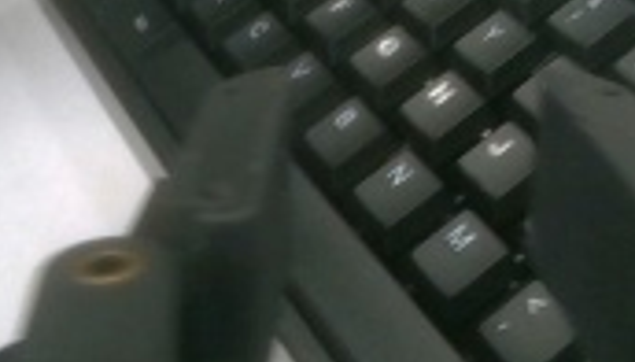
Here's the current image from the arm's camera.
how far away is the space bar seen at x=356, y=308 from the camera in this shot 14.8 centimeters
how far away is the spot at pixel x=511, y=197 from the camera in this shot 14.9 centimeters
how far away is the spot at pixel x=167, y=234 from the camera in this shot 7.3 centimeters
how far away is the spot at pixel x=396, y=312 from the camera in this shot 14.5 centimeters
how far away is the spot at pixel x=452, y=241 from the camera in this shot 14.8 centimeters
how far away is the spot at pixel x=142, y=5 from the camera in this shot 20.8 centimeters
